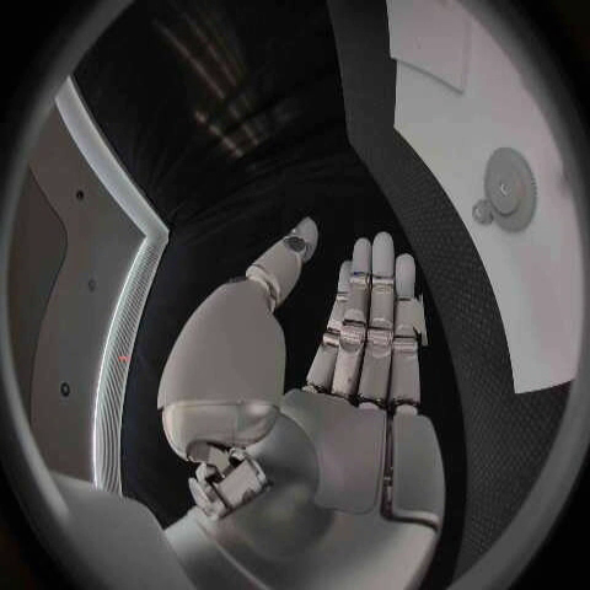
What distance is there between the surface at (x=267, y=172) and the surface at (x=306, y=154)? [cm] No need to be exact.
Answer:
The distance is about 33 cm.
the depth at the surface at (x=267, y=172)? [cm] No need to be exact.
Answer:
I'd say 118 cm.
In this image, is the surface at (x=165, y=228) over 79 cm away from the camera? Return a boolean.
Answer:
true
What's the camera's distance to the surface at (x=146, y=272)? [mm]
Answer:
That's 1311 mm.
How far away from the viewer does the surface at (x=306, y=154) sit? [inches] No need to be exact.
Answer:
Somewhere near 42 in.
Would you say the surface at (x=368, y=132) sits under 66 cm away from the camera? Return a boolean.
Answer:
true
